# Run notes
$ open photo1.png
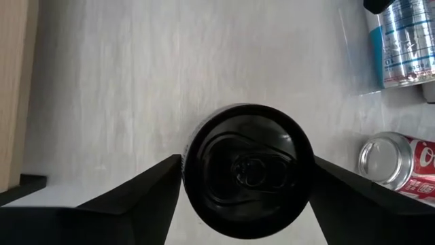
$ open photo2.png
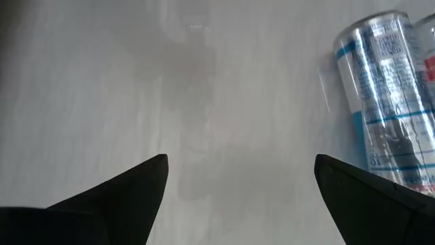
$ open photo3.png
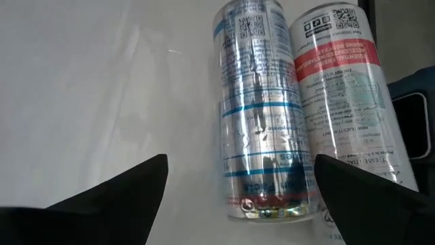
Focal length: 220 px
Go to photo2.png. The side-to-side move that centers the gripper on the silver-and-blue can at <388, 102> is 10.7 cm right.
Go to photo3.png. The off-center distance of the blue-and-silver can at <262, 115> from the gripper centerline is 1.3 cm right.
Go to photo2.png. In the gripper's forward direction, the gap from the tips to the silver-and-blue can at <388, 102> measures 5.2 cm.
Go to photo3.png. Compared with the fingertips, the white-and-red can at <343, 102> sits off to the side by 6.1 cm right.
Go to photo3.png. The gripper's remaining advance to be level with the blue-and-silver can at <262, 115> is 1.9 cm.
